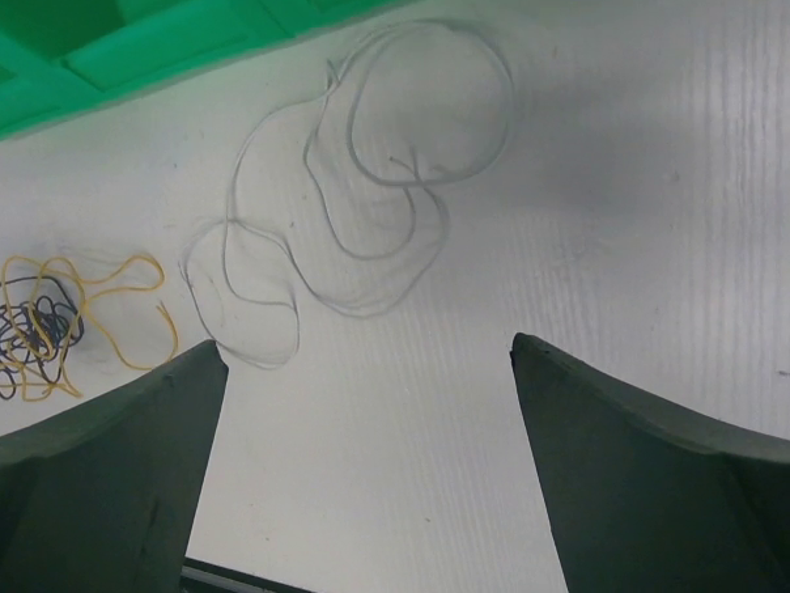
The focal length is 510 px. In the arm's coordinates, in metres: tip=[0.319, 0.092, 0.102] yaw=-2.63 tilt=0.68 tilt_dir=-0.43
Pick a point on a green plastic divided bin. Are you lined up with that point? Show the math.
Green plastic divided bin: pixel (55, 39)
Spot straight below the gripper: (458, 263)
Offset right in the image ≈ -0.172 m
Offset up in the image ≈ 0.093 m
Image right, in the arm's axes = (cos(yaw), sin(yaw)) = (cos(-2.63), sin(-2.63)) = (-0.872, -0.490)
Image up, in the arm's axes = (-sin(yaw), cos(yaw)) = (0.490, -0.872)
Move = offset right * image right + offset up * image up = -0.172 * (-0.872, -0.490) + 0.093 * (0.490, -0.872) = (0.196, 0.003) m
Goal = tip + move = (0.319, 0.092) + (0.196, 0.003) = (0.515, 0.095) m
Distance to move = sqrt(0.196^2 + 0.003^2) = 0.196 m
Lined up (within 0.02 m)? 0.196 >= 0.02, so no
